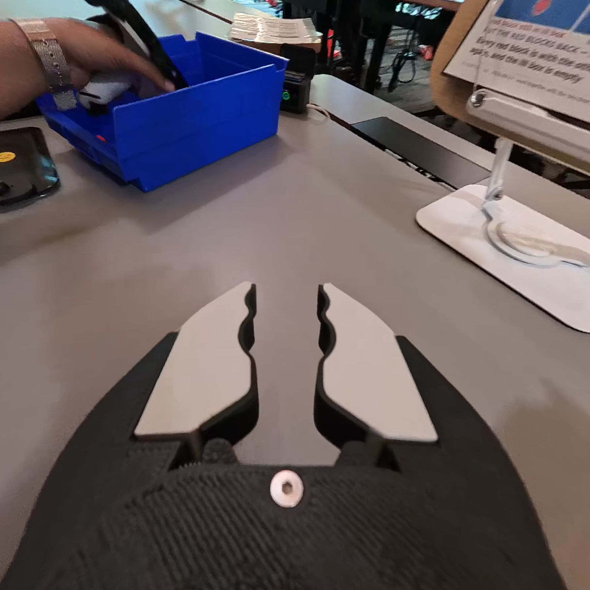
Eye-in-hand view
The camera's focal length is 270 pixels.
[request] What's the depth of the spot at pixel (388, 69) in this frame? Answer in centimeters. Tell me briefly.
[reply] Roughly 301.2 centimeters.
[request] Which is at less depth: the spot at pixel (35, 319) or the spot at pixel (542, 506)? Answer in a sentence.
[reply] I'd say the spot at pixel (542, 506).
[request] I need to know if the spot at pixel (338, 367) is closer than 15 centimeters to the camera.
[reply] Yep
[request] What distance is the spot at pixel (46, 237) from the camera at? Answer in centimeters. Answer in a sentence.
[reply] It's roughly 29.7 centimeters from the lens.
